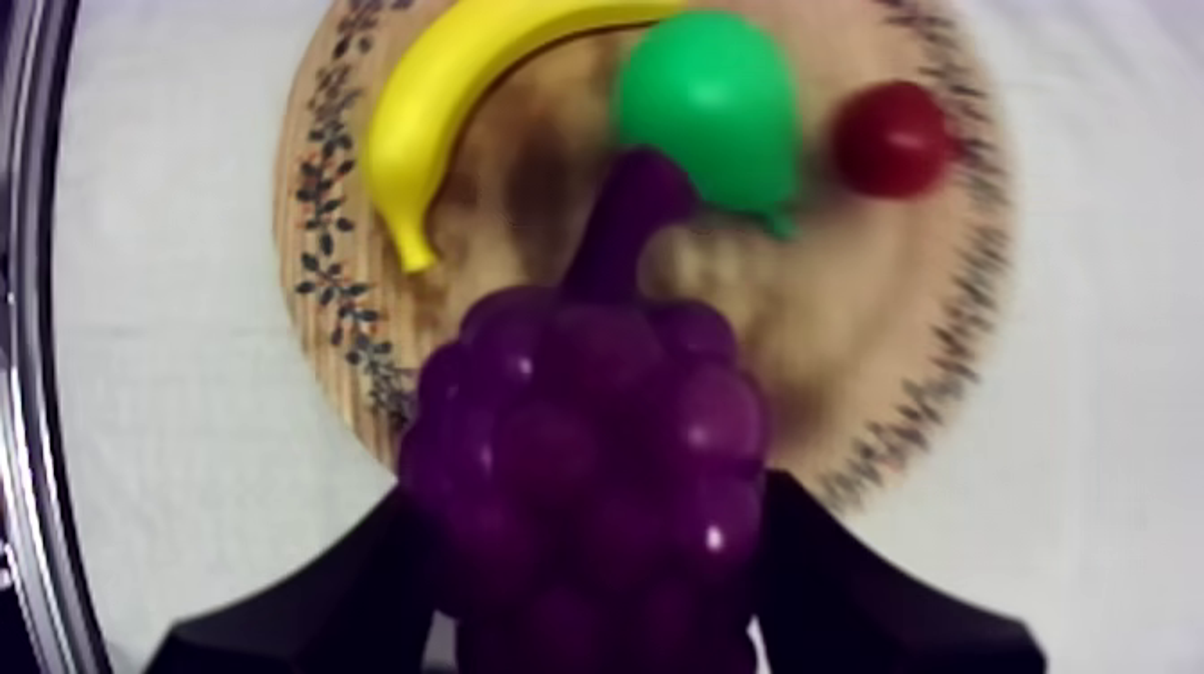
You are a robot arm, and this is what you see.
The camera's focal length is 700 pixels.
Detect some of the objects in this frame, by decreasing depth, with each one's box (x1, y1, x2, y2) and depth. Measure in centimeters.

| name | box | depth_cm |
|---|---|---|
| round wooden board | [274, 0, 1012, 511] | 26.7 |
| red ball | [831, 81, 953, 199] | 23.1 |
| yellow banana | [364, 0, 686, 272] | 22.2 |
| green balloon | [613, 11, 801, 237] | 20.7 |

